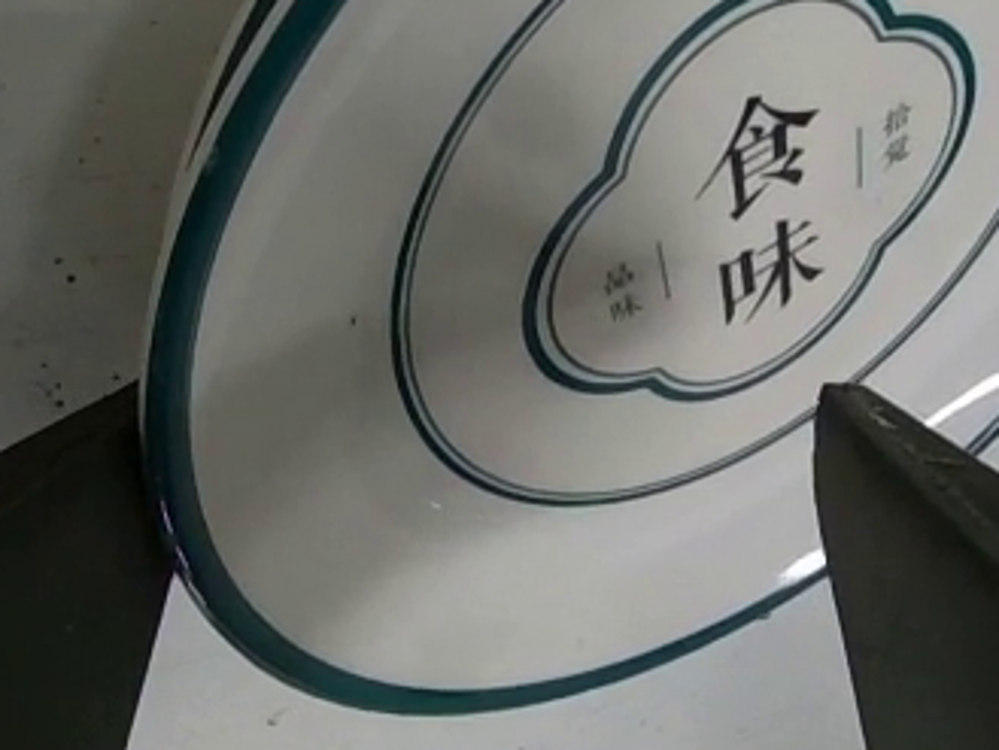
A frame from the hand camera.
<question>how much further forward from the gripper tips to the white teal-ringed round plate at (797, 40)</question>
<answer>Roughly 0.037 meters</answer>
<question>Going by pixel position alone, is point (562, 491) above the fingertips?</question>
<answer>No</answer>
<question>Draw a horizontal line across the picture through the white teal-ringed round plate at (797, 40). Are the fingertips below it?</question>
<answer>Yes</answer>
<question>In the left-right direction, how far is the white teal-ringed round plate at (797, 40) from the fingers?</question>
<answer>Right by 0.037 meters</answer>
